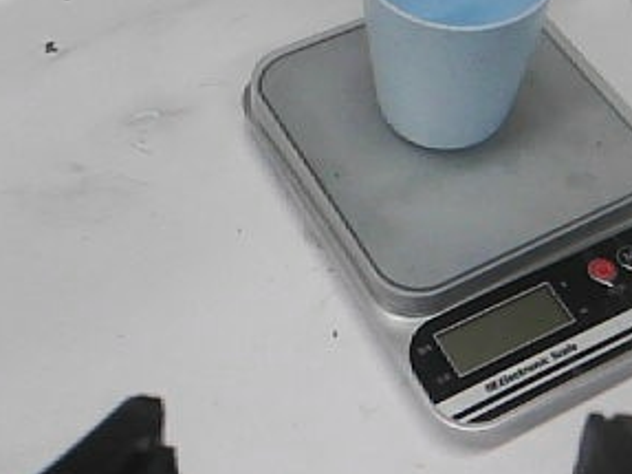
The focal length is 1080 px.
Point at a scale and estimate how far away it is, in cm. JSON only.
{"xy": [529, 265], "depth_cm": 43.8}
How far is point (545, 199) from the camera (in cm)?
44.3
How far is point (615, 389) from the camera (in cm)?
43.2
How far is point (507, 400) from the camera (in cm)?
40.9
